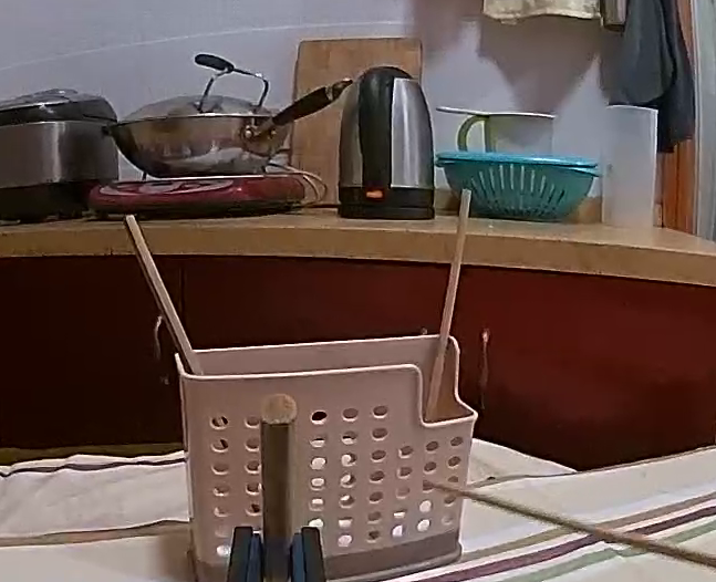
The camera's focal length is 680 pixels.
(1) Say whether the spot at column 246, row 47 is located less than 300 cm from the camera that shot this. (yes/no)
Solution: yes
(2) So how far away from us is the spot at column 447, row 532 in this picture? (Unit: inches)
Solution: approx. 17.1 in
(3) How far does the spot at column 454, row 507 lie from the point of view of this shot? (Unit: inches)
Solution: approx. 17.0 in
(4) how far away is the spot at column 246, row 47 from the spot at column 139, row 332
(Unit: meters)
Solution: approx. 0.751 m
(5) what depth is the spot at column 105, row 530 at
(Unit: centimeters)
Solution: approx. 45.7 cm
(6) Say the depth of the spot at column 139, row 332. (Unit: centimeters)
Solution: approx. 91.4 cm
